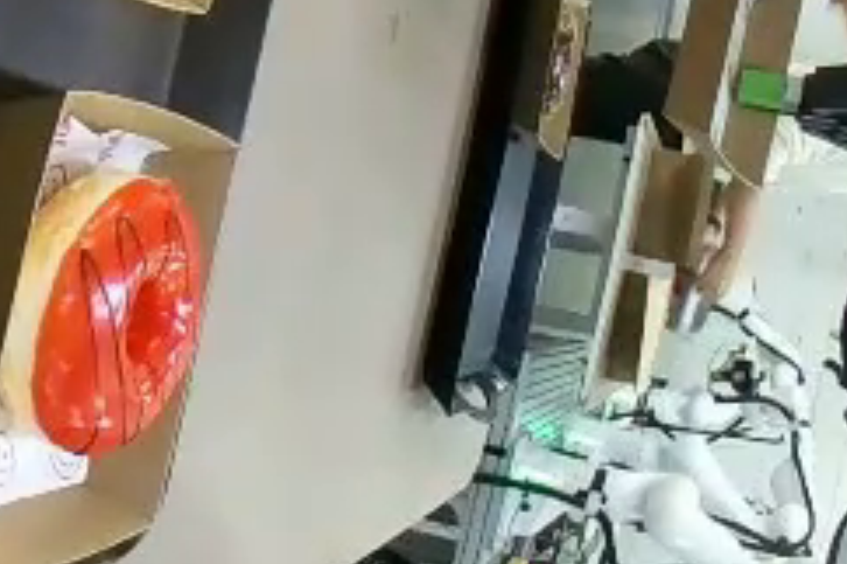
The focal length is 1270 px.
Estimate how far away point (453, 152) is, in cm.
93.8
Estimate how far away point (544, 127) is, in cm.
101.1
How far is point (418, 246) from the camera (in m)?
0.89
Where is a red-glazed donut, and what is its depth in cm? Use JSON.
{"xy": [106, 317], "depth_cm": 39.4}
